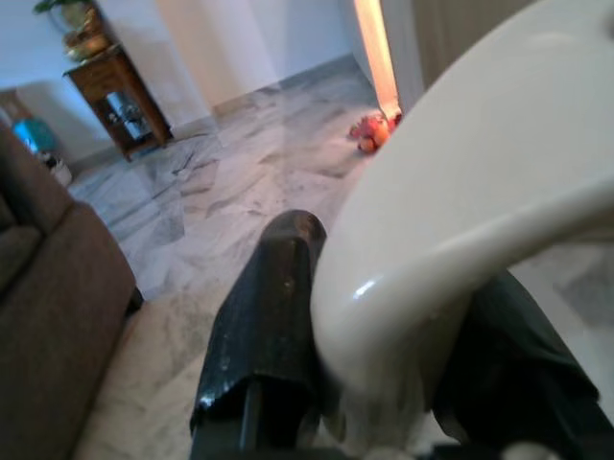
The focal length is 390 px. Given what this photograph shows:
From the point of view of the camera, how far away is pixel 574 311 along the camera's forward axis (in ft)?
2.912

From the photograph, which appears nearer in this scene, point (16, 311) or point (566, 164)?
point (566, 164)

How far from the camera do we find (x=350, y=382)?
0.063m

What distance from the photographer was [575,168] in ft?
0.179

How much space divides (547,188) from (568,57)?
0.067ft

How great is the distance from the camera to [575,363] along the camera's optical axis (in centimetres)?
7.1

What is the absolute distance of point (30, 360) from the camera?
2.847ft

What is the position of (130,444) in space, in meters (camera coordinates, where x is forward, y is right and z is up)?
(0.972, -0.451, -0.553)

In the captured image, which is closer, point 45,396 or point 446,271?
point 446,271

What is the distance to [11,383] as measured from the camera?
2.700 feet

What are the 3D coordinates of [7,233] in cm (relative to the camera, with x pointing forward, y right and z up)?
(94.6, -74.1, -2.3)

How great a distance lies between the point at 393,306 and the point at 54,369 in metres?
1.107

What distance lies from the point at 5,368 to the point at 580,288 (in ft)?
4.247

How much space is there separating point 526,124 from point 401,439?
59mm

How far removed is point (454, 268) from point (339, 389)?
2.7 centimetres

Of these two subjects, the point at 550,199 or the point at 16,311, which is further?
the point at 16,311

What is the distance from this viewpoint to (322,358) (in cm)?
6.3

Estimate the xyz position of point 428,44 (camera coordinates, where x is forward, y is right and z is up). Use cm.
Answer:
(91.2, 27.6, 42.1)

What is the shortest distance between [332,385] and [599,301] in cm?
106.0

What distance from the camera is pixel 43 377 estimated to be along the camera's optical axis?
890mm

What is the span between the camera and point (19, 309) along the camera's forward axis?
0.879 meters
